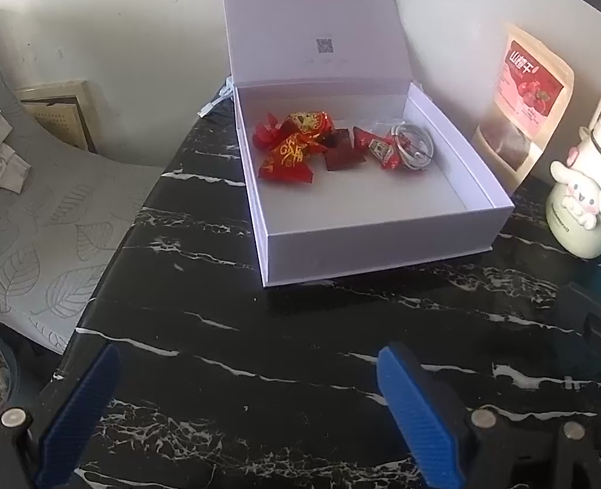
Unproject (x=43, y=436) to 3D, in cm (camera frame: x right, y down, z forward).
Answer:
(-5.6, 4.4, 5.6)

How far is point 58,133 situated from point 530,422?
1116 millimetres

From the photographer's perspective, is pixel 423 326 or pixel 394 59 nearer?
pixel 423 326

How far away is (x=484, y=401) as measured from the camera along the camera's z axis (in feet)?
0.74

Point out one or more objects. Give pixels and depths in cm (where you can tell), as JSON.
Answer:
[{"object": "white box", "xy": [379, 245], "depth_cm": 26.9}, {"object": "snack pouch", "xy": [525, 105], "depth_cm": 28.1}, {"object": "coiled white cable", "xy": [415, 146]}, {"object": "black marble table", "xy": [263, 350], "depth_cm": 24.6}]

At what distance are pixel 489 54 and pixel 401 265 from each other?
283 mm

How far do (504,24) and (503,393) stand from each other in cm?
38.1

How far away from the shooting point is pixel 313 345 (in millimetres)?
251

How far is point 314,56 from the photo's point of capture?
376 mm

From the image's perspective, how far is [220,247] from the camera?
30.0 cm

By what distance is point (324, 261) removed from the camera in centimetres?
26.9

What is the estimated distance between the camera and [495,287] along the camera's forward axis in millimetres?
292

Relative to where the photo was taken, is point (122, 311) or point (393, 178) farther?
point (393, 178)

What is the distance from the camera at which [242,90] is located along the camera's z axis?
36.9cm

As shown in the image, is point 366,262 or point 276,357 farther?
point 366,262

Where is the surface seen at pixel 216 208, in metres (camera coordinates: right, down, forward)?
(-0.078, -0.034, 0.329)

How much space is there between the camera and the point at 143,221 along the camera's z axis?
313 millimetres

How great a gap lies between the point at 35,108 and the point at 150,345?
2.993 feet
